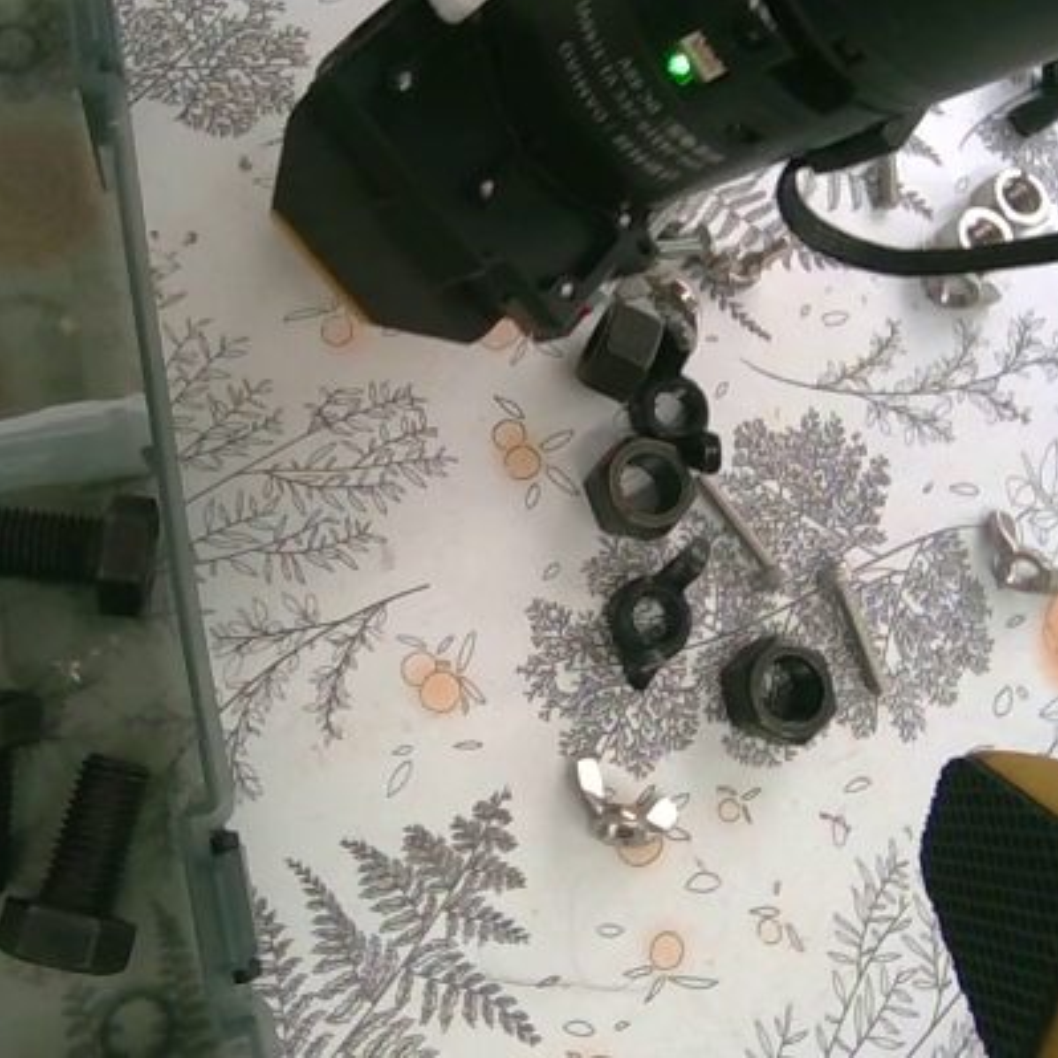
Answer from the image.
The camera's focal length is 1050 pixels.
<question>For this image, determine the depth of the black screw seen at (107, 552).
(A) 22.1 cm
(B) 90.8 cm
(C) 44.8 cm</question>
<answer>(A)</answer>
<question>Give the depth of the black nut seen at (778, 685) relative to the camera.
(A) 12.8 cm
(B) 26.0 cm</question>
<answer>(B)</answer>
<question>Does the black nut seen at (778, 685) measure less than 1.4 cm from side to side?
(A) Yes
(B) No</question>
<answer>(B)</answer>
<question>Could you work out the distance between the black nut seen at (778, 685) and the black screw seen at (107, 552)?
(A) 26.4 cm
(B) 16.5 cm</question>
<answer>(B)</answer>
